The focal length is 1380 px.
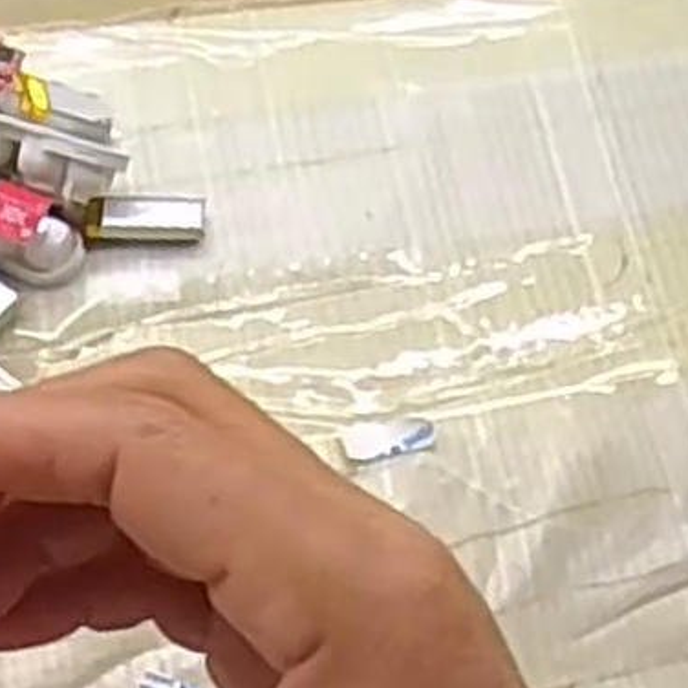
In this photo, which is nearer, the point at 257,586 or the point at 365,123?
the point at 257,586

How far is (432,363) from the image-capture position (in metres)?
0.392

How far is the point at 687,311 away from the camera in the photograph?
409 millimetres

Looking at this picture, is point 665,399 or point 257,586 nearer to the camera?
point 257,586

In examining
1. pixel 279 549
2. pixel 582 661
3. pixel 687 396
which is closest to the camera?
pixel 279 549

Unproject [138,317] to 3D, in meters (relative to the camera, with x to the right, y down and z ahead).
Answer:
(-0.058, -0.008, 0.389)

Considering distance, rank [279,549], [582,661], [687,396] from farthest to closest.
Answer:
[687,396]
[582,661]
[279,549]

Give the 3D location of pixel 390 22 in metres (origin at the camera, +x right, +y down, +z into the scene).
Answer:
(0.014, -0.100, 0.441)

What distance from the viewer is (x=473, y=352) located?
39.6 centimetres

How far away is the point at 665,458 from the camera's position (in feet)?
1.269

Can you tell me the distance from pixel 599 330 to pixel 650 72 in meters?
0.093

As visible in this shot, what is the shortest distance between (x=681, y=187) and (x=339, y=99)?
0.348ft

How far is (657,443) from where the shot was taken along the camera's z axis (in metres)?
0.389

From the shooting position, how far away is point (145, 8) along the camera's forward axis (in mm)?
434

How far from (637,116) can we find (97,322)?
0.178m

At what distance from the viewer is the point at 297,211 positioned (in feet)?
1.341

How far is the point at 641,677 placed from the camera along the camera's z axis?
360 mm

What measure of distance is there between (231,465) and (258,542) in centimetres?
1.2

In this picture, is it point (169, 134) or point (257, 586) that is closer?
point (257, 586)

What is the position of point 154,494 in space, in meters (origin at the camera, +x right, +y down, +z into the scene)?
(-0.027, 0.022, 0.196)

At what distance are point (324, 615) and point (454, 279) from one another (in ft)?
0.731

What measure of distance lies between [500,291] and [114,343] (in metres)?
0.112

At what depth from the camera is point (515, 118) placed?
1.415 feet
